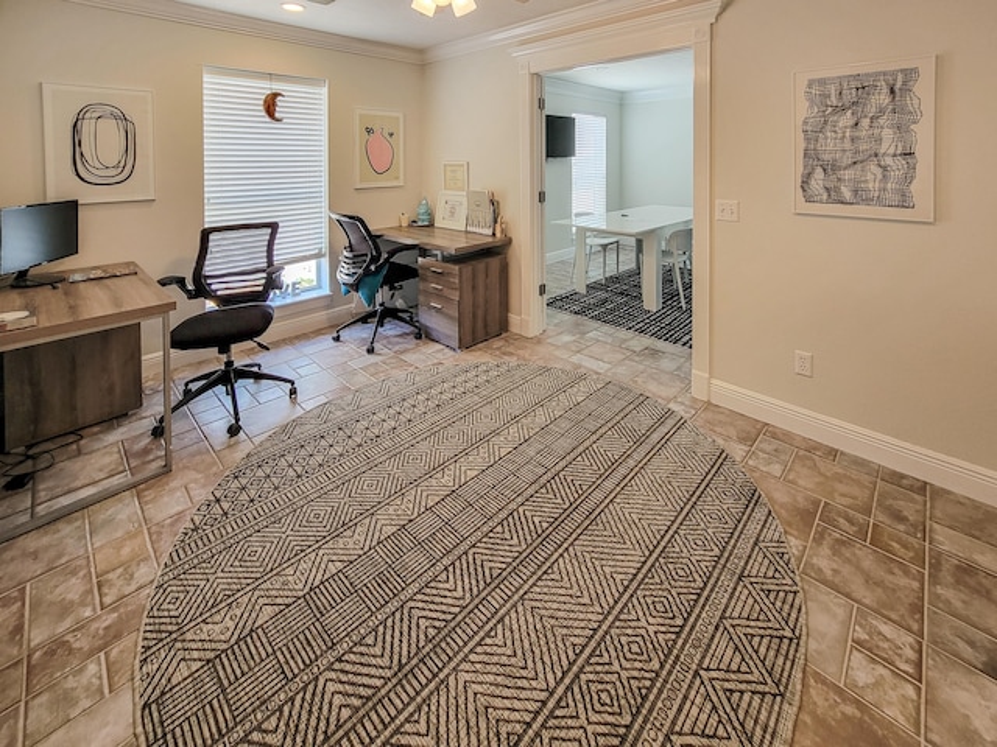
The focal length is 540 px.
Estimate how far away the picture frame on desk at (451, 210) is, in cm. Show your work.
Opposite edges: (451, 190), (451, 229)
True size ≈ 35.5 cm
Size in the image = 229 − 190 = 39 px
Distance = focal length × true size ÷ size in the image = 540 × 35.5 ÷ 39 = 491.5 cm
